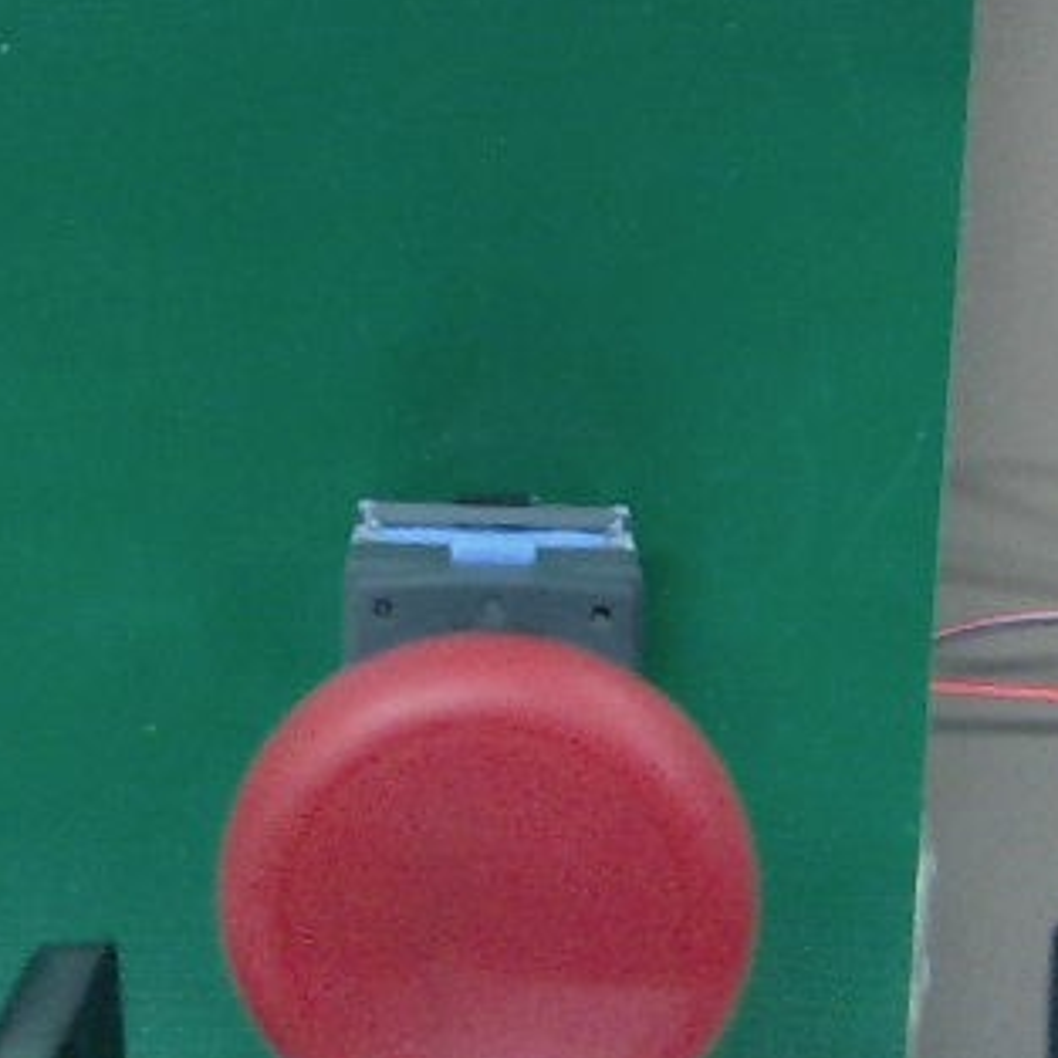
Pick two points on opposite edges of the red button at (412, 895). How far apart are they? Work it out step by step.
True size ≈ 4.9 cm
Edges: (221, 895), (755, 895)
Apparent size = 755 - 221 = 534 px
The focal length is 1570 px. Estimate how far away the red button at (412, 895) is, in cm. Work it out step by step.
Distance from the camera = focal length * true size / apparent size = 1570 * 4.9 / 534 = 14.4 cm
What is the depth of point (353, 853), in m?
0.138
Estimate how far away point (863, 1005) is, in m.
0.187
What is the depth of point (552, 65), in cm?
17.3
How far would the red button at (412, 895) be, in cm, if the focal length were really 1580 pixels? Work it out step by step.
Distance from the camera = focal length * true size / apparent size = 1580 * 4.9 / 534 = 14.5 cm
